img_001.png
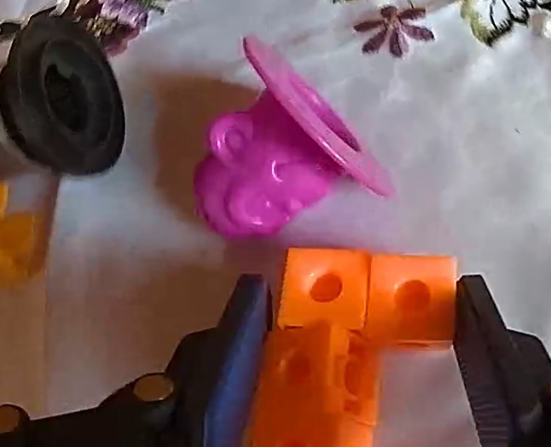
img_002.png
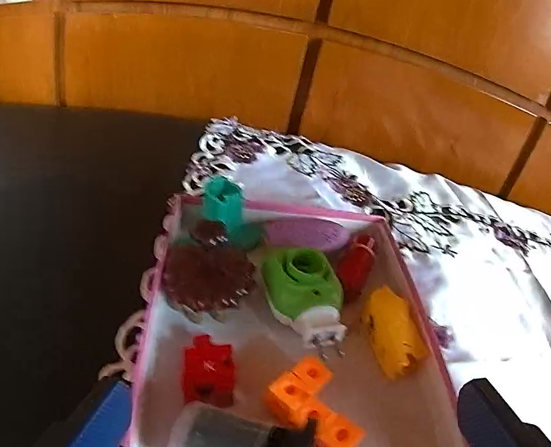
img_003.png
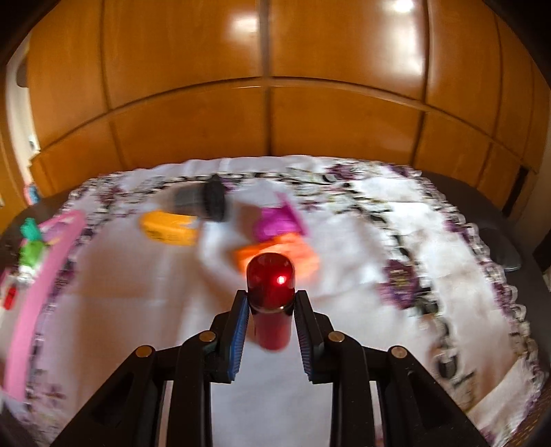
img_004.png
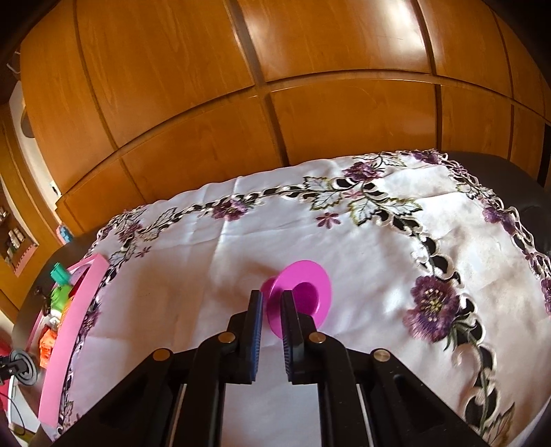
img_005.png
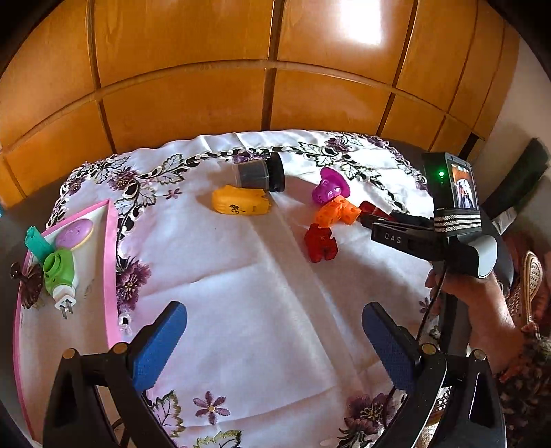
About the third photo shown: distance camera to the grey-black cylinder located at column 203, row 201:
218 millimetres
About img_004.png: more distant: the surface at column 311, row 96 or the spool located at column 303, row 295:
the surface at column 311, row 96
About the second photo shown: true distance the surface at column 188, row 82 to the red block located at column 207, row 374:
452 millimetres
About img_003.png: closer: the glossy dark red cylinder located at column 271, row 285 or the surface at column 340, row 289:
the glossy dark red cylinder located at column 271, row 285
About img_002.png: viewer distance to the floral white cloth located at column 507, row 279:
379 millimetres
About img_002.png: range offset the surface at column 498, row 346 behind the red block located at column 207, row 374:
78 millimetres
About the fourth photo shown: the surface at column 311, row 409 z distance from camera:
100 millimetres
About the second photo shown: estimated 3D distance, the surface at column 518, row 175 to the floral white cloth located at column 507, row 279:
299 millimetres
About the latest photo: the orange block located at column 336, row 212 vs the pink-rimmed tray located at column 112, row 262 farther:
the orange block
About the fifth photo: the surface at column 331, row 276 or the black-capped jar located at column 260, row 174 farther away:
the black-capped jar located at column 260, row 174
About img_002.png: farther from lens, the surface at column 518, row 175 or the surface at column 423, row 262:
the surface at column 518, row 175
